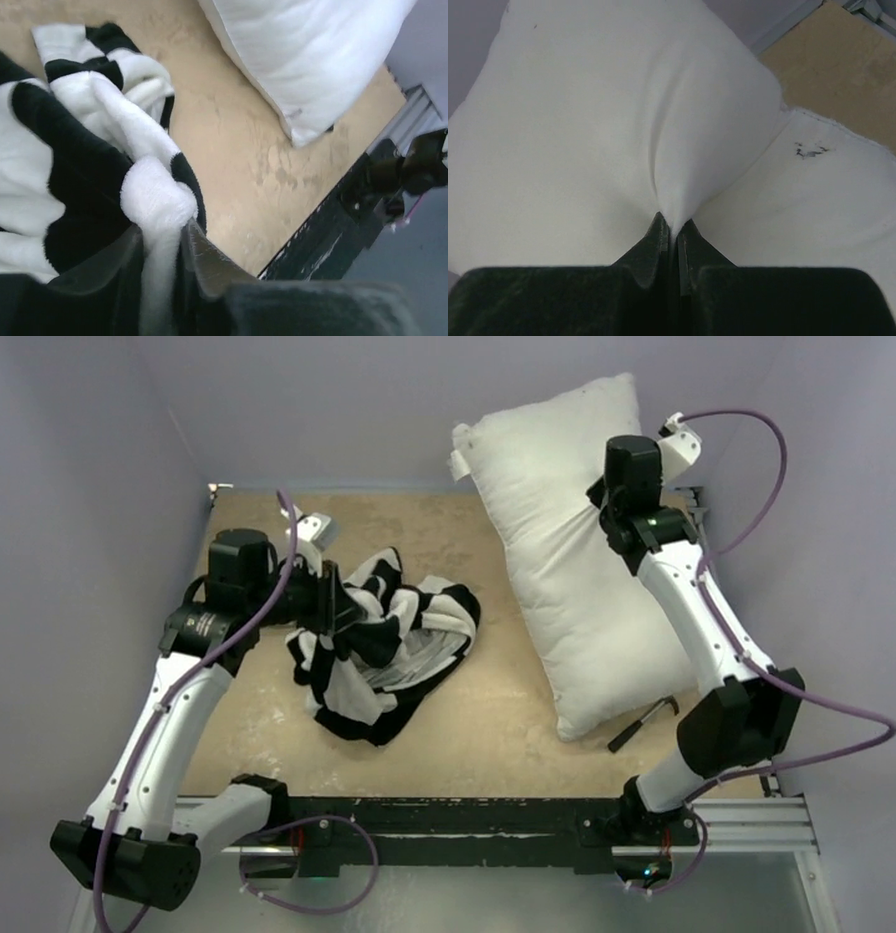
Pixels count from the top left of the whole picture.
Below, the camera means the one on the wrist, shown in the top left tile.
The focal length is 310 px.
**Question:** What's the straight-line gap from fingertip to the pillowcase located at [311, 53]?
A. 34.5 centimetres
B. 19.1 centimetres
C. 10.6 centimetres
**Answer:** A

